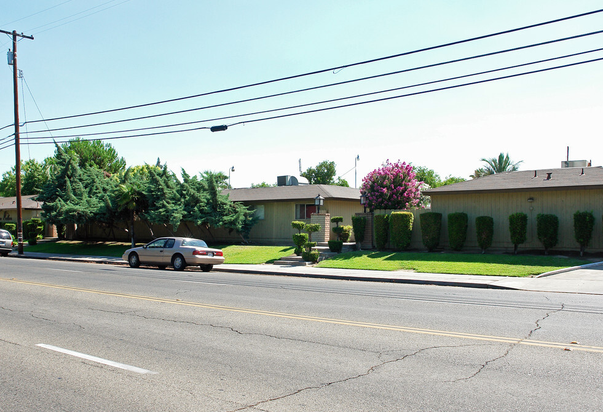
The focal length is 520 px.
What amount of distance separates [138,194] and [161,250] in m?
12.5

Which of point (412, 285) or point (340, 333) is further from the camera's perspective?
point (412, 285)

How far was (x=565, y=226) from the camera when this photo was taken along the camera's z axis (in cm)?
2130

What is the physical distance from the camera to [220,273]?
2134 cm

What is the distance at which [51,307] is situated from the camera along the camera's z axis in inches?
442

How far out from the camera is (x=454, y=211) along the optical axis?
79.5 ft

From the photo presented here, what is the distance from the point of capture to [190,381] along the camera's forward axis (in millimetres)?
5937

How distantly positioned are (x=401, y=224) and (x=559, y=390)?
19.0m

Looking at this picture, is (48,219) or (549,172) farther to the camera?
(48,219)

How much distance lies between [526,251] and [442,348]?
16572 mm

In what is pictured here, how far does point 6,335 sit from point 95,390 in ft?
12.5

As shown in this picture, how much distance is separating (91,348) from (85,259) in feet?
82.0

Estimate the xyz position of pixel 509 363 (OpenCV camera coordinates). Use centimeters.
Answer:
(259, 196, 642)

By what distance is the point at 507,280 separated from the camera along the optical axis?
16075 mm

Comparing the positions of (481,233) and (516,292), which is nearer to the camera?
(516,292)

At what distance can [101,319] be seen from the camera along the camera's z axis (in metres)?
9.76

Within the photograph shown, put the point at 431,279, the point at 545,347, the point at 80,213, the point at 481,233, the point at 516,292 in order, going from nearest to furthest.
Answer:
the point at 545,347, the point at 516,292, the point at 431,279, the point at 481,233, the point at 80,213

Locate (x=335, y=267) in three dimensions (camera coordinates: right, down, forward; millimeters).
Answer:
(1445, 2542, 21656)

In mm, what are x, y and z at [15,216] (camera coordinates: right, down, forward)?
(-31657, 1157, 58799)

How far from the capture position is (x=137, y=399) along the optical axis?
537 cm

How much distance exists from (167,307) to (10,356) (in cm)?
413

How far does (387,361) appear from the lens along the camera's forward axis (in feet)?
21.7

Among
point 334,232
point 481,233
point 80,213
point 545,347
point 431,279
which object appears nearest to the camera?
point 545,347
